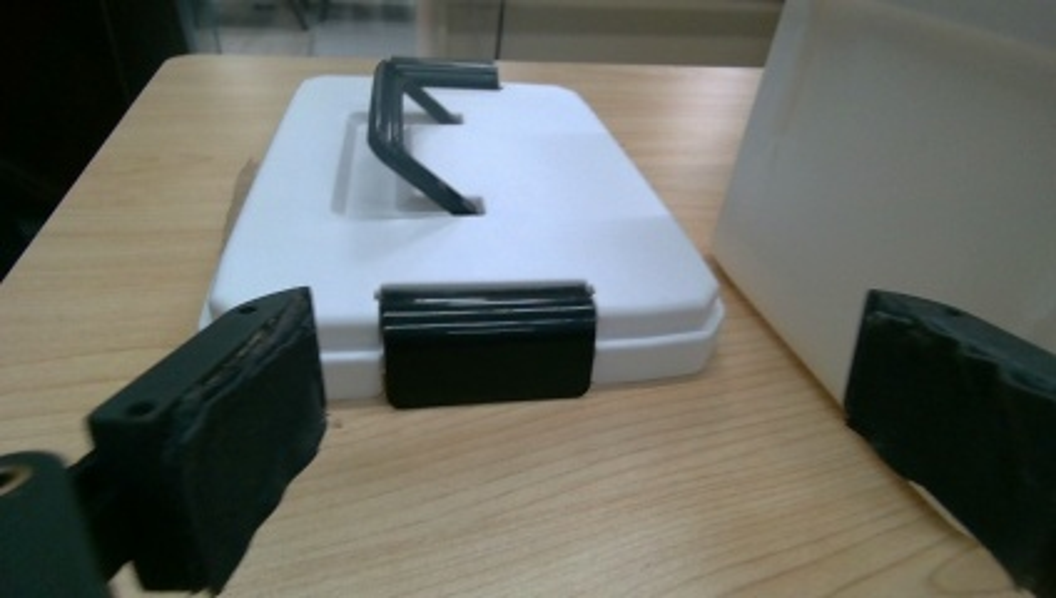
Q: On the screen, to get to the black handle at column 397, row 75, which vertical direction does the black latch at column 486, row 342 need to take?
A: up
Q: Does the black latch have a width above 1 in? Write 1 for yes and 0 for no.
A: 1
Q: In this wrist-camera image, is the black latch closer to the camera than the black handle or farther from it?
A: closer
